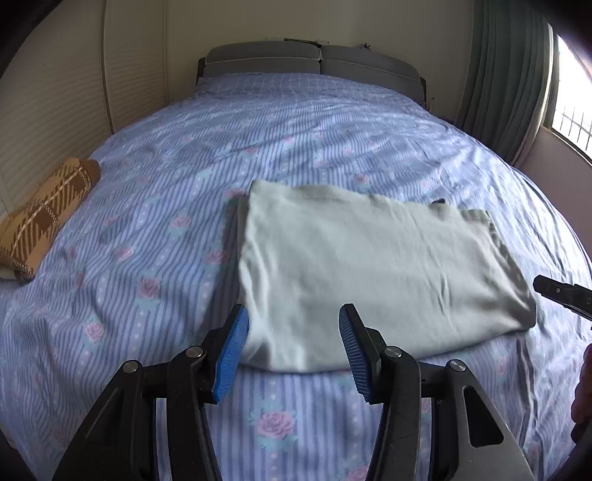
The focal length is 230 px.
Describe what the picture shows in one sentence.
Robot gripper jaws reach over a bed where a piece of pale cloth lies on a striped, flowered sheet, with a headboard behind and a window to the right.
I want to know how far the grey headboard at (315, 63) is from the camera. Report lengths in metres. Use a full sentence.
As far as I can tell, the grey headboard at (315, 63) is 1.286 metres from the camera.
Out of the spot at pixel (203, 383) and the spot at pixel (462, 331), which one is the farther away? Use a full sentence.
For the spot at pixel (203, 383) versus the spot at pixel (462, 331), the deeper object is the spot at pixel (462, 331).
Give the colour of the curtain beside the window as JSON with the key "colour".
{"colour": "dark grey-green"}
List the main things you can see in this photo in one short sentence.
A bed with a patterned sheet and headboard, a piece of folded cloth, a brown patterned item, a curtain, a window and black gripper arms are in view.
